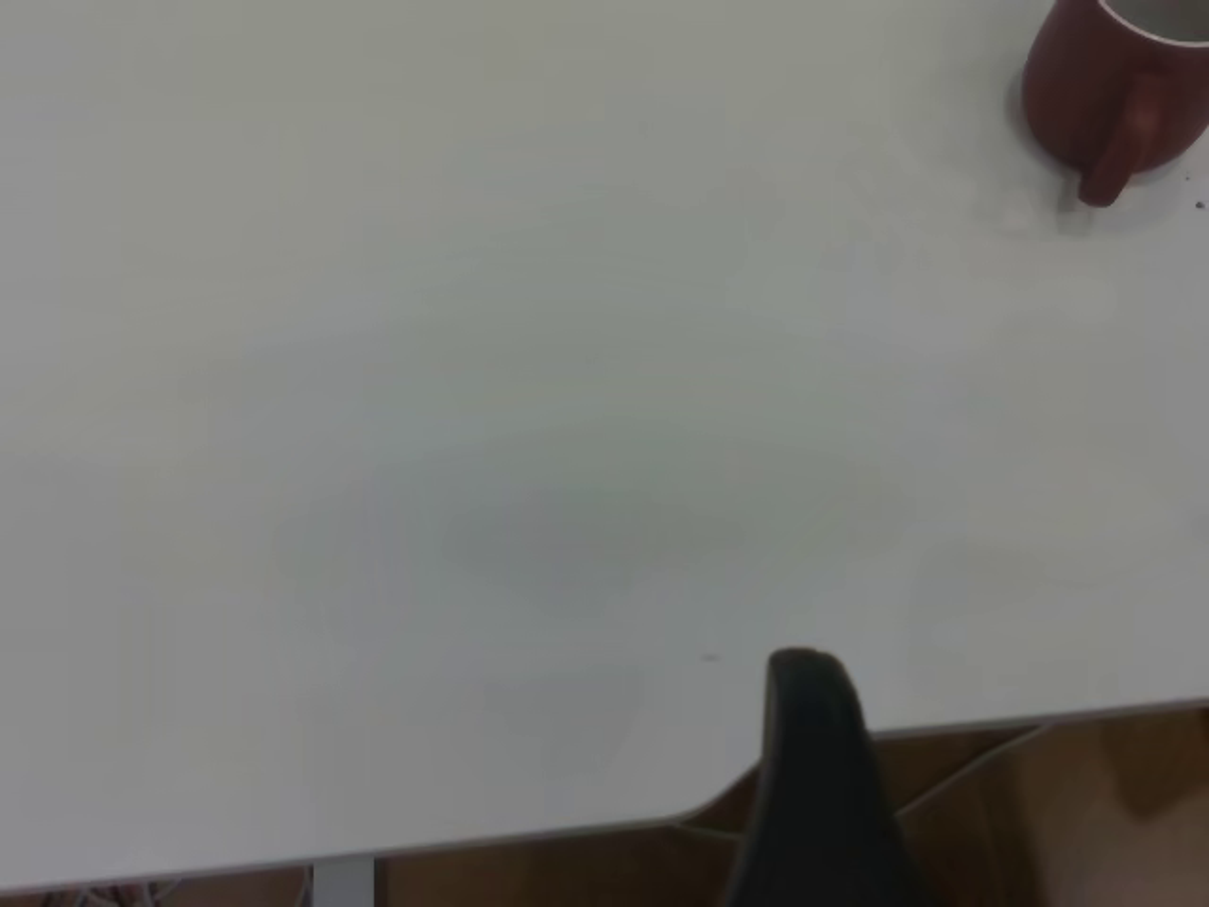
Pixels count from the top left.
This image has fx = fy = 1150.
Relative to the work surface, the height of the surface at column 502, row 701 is 0.0 in.
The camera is 18.2 in above the work surface.
